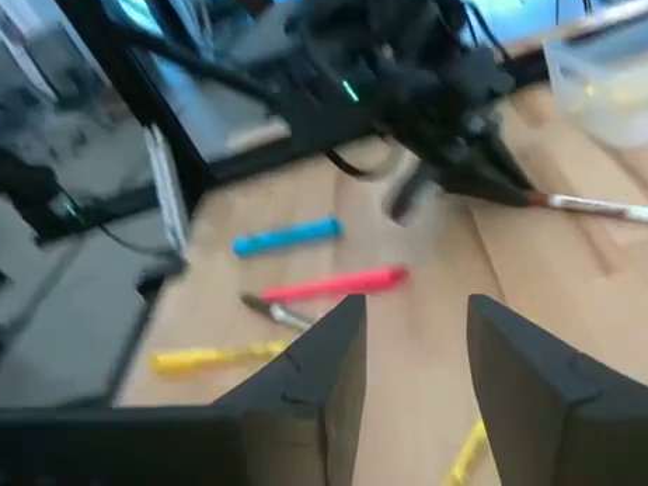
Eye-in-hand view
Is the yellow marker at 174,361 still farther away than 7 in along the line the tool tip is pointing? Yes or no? Yes
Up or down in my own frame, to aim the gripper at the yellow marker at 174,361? Down
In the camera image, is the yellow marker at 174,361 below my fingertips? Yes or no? Yes
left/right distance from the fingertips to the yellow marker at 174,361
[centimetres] 18.1 cm left
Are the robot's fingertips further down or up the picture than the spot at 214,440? Up
